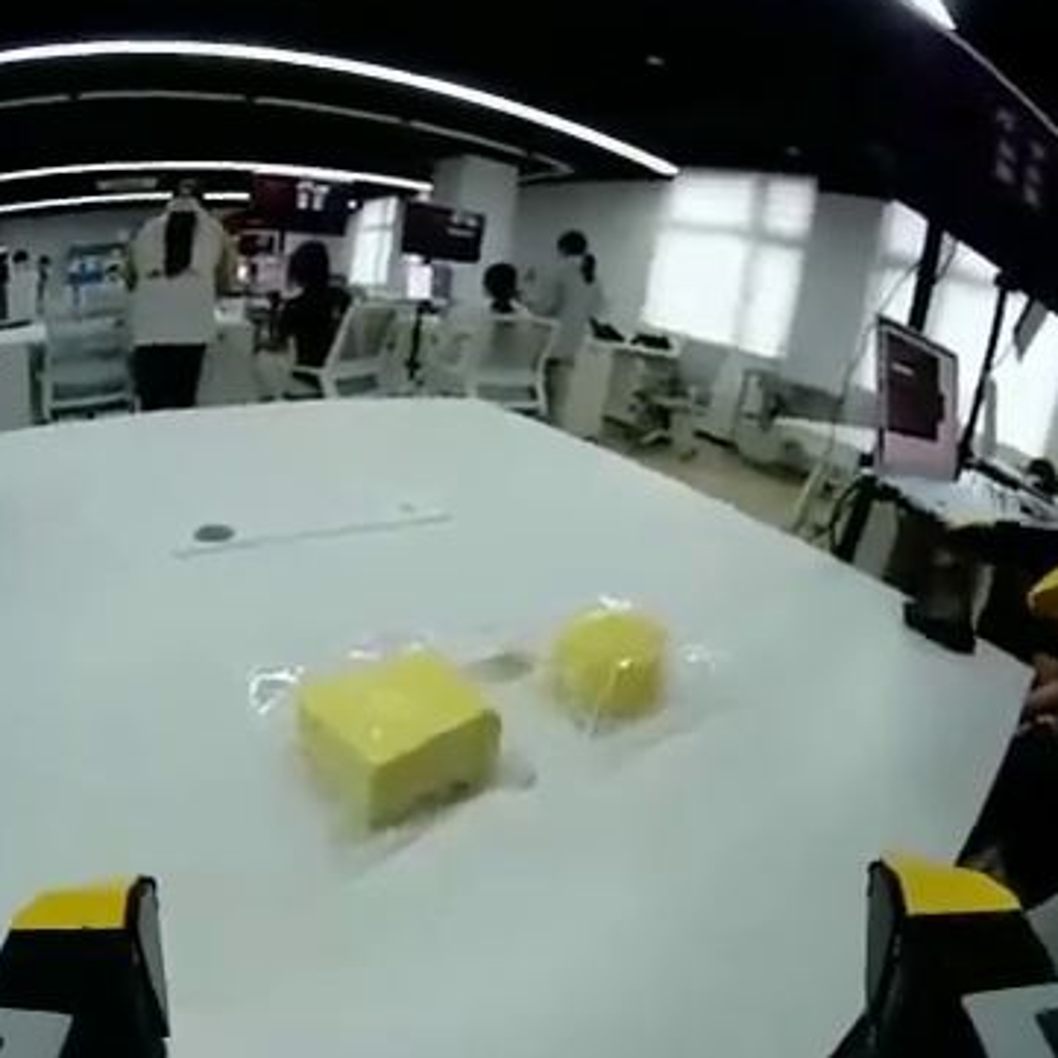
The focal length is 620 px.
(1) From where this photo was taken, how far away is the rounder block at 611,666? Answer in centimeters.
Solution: ~39 cm
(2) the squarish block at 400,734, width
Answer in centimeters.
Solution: ~10 cm
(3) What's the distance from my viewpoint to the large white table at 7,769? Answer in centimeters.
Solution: ~25 cm
